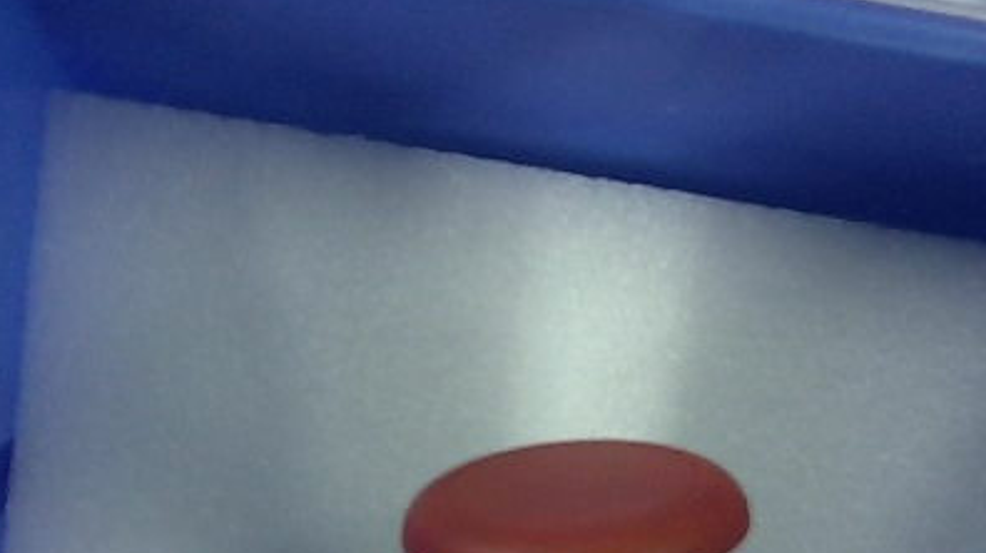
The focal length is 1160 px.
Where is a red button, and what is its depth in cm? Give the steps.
Position in the image: (568, 536)
Edges: (404, 536), (743, 536)
Apparent span = 743 - 404 = 339 px
Physical span ≈ 4.0 cm
Depth = focal length * physical span / apparent span = 1160 * 4.0 / 339 = 13.7 cm
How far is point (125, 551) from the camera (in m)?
0.179
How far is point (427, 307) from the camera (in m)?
0.175
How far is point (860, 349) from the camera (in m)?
0.177
